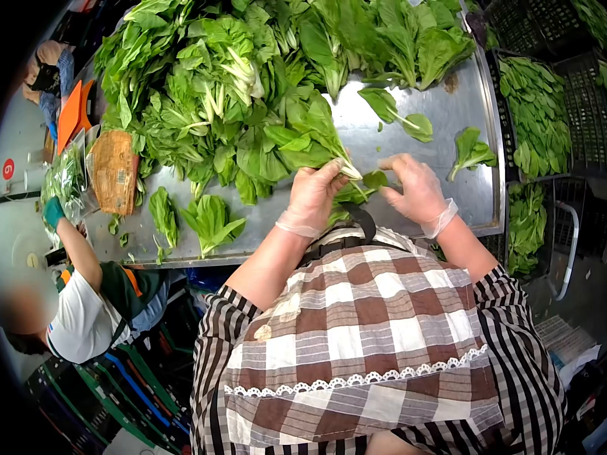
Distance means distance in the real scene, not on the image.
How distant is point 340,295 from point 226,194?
1.401ft

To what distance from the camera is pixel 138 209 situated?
629 mm

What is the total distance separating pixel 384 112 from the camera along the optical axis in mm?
432

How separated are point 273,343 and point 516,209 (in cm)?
95.3

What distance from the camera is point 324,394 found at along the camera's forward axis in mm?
150

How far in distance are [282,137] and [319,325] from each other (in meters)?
0.285

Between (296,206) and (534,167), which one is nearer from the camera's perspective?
(296,206)

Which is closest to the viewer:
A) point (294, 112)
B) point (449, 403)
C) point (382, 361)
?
point (449, 403)

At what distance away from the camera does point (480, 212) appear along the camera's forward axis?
0.434 metres

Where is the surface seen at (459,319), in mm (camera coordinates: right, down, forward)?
(140, 87, 166)

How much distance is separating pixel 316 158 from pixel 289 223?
110 millimetres

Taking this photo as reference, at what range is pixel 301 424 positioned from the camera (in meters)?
0.131

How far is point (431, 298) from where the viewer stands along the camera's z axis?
18.8 cm

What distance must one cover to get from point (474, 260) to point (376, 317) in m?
0.225

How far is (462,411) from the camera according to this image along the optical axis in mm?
105

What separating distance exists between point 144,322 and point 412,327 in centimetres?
88.9

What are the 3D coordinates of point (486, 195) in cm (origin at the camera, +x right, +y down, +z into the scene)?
(42.7, -8.0, 42.2)

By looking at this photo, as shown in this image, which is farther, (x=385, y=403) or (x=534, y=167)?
(x=534, y=167)

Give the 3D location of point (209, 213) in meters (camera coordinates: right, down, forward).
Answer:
(-0.232, -0.034, 0.536)

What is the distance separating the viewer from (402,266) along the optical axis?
24.0 centimetres

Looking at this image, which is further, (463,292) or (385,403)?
(463,292)

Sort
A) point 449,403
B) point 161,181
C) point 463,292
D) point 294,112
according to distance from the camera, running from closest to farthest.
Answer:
point 449,403
point 463,292
point 294,112
point 161,181

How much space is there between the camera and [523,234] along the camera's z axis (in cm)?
60.6
